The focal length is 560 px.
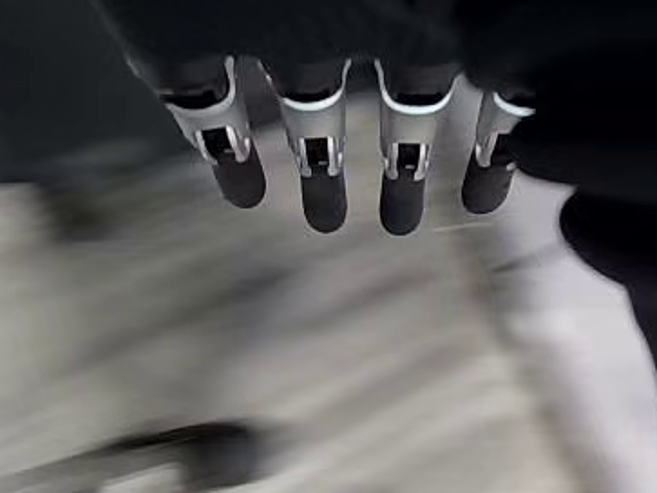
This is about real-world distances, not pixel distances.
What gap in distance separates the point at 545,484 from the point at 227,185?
67.7 cm

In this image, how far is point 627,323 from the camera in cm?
48.4

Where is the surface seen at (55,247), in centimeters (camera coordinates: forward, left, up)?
(62.1, 28.2, -0.3)

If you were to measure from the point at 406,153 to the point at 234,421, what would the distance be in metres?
0.532

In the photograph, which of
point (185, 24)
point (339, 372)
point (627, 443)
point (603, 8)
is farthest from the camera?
point (339, 372)

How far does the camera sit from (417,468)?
64.9 cm

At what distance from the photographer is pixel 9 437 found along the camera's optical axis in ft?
1.875

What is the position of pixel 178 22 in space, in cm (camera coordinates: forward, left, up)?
(6.8, 1.7, 2.5)

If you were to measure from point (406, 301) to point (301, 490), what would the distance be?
252mm

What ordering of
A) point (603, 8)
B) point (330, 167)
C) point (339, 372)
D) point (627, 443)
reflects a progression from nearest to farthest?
point (603, 8) < point (330, 167) < point (627, 443) < point (339, 372)

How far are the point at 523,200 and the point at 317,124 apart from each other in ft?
1.537

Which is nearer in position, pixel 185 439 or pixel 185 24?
pixel 185 24

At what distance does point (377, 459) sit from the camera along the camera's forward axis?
2.103ft

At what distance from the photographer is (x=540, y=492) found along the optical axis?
0.676m

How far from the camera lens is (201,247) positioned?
65.2 centimetres

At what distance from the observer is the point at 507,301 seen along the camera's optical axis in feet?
2.092

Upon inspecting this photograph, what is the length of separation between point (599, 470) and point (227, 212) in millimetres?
514

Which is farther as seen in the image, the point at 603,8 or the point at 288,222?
the point at 288,222

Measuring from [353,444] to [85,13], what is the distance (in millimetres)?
514

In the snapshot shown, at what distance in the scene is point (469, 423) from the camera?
2.218ft

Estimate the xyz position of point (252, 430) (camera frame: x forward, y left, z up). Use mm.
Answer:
(617, 83, -203)

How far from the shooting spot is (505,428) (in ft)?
2.246

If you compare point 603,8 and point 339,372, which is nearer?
point 603,8
